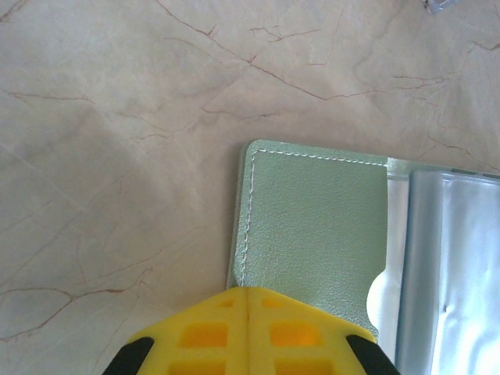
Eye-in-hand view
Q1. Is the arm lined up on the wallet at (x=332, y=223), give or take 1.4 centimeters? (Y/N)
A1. N

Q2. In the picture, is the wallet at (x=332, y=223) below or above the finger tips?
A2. Above

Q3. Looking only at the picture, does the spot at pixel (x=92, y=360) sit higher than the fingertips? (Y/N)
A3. N

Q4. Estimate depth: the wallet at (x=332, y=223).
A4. Roughly 10.4 centimeters

